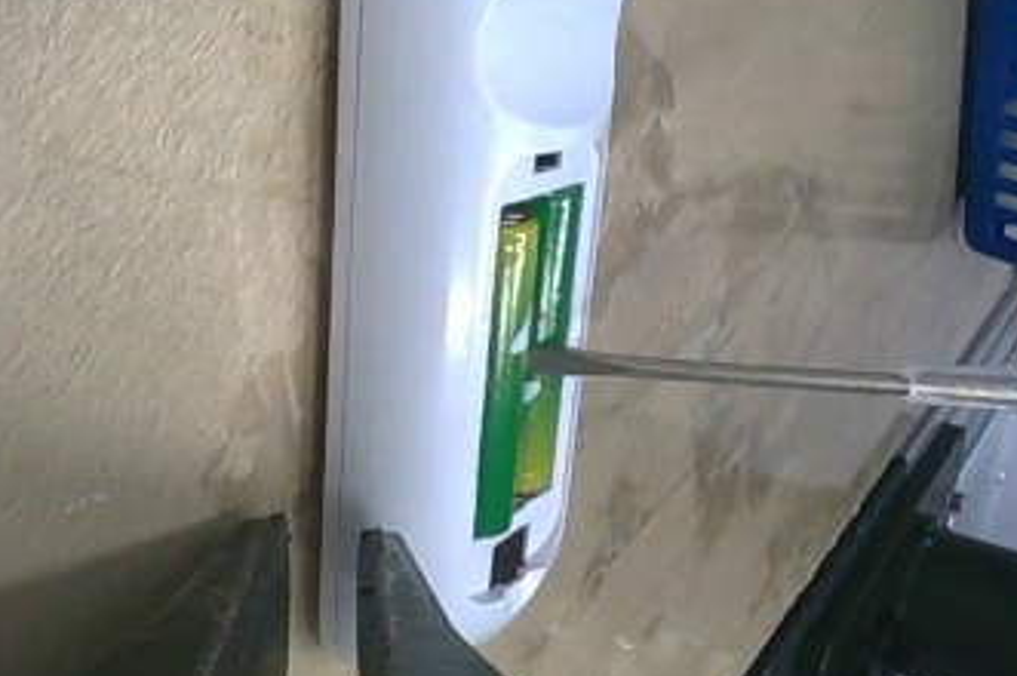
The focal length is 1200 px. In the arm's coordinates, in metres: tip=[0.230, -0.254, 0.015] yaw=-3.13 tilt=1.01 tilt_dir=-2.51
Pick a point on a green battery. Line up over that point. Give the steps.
Green battery: at (520, 228)
Spot straight below the gripper: (265, 537)
Offset right in the image: about 0.024 m
Offset up in the image: about 0.039 m
Image right, in the arm's axes = (cos(yaw), sin(yaw)) = (cos(-3.13), sin(-3.13)) = (-1.000, -0.012)
Image up, in the arm's axes = (-sin(yaw), cos(yaw)) = (0.012, -1.000)
Move = offset right * image right + offset up * image up = 0.024 * (-1.000, -0.012) + 0.039 * (0.012, -1.000) = (-0.024, -0.039) m
Goal = tip + move = (0.230, -0.254) + (-0.024, -0.039) = (0.206, -0.293) m
Distance to move = sqrt((-0.024)^2 + (-0.039)^2) = 0.046 m
Lined up to begin with (within 0.02 m)? 0.046 >= 0.02, so no
